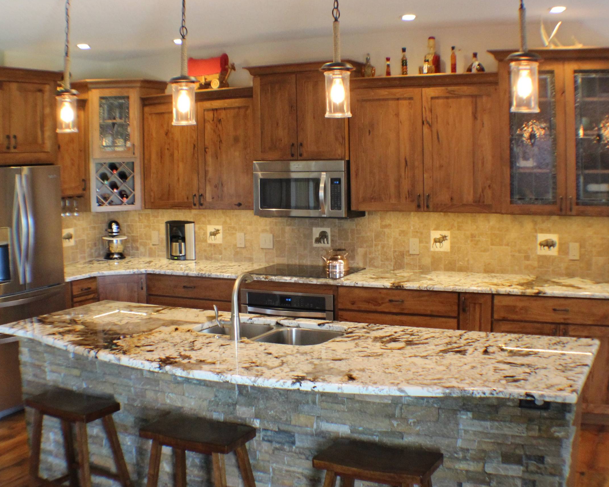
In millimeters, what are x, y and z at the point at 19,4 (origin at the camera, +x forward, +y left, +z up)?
(3826, 1678, 1406)

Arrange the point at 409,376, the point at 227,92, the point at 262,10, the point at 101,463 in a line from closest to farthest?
the point at 409,376 < the point at 101,463 < the point at 262,10 < the point at 227,92

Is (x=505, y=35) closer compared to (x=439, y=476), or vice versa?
(x=439, y=476)

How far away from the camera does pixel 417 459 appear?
237 centimetres

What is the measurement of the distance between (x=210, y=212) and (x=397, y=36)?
7.21ft

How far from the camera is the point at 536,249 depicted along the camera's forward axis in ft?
15.6

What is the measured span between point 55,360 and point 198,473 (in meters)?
1.02

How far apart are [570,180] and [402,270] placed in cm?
138

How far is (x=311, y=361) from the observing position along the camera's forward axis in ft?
8.52

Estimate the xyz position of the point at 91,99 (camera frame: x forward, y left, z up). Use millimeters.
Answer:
(5577, 1815, 1228)

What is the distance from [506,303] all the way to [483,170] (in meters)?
0.94

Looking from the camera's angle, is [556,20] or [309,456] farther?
[556,20]

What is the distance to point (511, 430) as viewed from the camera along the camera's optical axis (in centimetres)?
240

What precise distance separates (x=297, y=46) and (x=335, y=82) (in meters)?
2.86

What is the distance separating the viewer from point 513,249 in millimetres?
4827

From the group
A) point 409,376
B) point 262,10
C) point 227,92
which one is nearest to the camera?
point 409,376

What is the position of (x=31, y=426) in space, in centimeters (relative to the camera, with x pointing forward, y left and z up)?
(358, 148, -100)

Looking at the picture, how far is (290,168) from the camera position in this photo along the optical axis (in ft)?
16.4

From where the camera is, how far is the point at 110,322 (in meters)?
3.39

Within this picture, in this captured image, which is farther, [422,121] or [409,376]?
[422,121]

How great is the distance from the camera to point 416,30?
4923 mm

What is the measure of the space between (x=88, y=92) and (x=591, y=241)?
164 inches

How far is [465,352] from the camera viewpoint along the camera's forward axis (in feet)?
8.84
